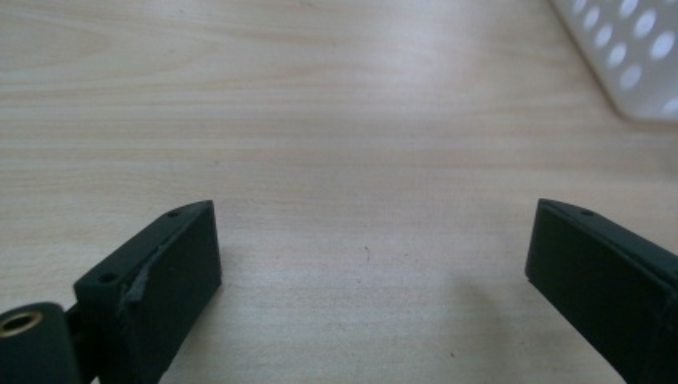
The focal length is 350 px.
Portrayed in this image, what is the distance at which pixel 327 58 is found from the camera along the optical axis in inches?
6.05

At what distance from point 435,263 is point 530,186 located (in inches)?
2.08

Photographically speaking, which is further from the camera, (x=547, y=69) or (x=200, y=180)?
(x=547, y=69)

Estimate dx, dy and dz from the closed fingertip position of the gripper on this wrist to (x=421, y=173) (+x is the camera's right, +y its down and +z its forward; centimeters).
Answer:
(2.0, -1.3, 1.6)

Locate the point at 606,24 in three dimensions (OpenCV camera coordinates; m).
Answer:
(0.126, -0.078, 0.160)

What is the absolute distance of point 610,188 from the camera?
0.445ft

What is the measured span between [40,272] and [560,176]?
17.8cm

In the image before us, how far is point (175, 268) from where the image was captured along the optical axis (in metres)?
0.069

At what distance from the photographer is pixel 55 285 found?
9.6 centimetres

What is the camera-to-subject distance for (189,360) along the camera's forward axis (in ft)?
0.296

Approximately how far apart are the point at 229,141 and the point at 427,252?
79 mm

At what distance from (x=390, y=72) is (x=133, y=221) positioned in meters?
0.117

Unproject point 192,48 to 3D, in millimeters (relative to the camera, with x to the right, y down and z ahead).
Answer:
(-62, -61, 147)

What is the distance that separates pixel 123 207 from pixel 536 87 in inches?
7.01

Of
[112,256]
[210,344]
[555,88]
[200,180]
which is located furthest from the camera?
[555,88]

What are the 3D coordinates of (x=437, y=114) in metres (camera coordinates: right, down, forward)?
(0.042, -0.032, 0.145)

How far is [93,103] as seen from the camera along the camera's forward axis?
12.7 cm

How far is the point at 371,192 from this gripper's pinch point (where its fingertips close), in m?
0.011

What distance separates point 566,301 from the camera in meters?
0.078

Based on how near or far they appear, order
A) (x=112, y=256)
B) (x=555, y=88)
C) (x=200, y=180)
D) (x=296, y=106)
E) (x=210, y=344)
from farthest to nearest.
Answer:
(x=555, y=88)
(x=296, y=106)
(x=200, y=180)
(x=210, y=344)
(x=112, y=256)

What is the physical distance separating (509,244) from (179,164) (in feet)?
0.381

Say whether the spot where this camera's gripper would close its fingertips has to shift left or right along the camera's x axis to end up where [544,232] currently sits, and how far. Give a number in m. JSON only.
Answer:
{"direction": "right", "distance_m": 0.040}

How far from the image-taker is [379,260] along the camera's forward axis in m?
0.109

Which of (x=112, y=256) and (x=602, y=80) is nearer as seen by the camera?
(x=112, y=256)

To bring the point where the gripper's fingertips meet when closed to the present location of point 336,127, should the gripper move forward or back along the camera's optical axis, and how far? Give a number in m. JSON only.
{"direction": "forward", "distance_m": 0.022}

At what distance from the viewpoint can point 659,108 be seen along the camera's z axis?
0.145m

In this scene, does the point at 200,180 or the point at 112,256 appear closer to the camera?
the point at 112,256
